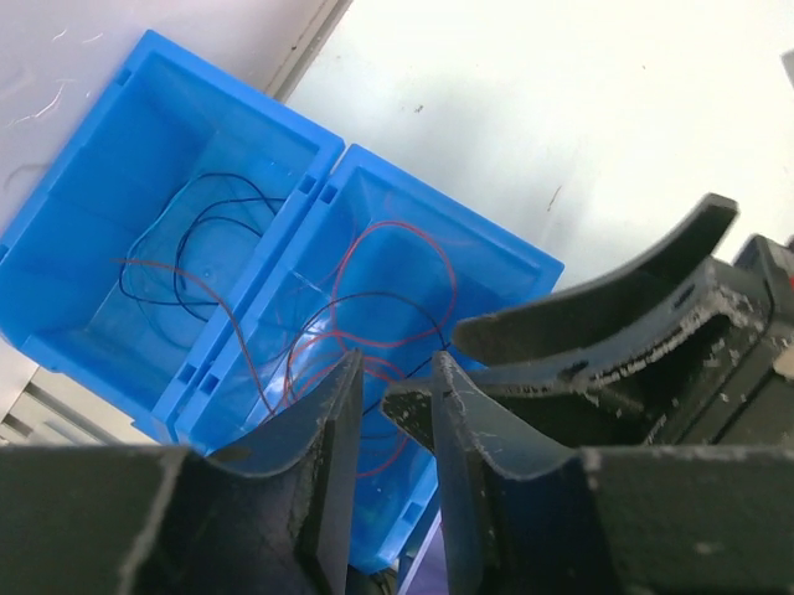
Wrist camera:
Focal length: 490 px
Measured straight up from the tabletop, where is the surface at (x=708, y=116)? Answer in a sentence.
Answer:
It's 0.0 centimeters up.
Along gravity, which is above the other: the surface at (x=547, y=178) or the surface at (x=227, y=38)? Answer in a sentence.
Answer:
It's the surface at (x=227, y=38).
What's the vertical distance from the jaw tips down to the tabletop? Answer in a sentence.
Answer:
I'd estimate 24.8 centimeters.
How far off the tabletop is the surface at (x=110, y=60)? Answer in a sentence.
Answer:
Its height is 11.6 centimeters.
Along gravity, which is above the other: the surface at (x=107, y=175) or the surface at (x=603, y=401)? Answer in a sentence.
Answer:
It's the surface at (x=603, y=401).
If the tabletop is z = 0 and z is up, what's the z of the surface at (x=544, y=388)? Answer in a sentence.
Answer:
Its height is 26.3 centimeters.
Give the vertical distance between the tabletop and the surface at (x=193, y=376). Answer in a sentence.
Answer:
It's 11.1 centimeters up.
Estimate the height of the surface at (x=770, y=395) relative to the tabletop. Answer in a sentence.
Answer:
Its height is 29.3 centimeters.
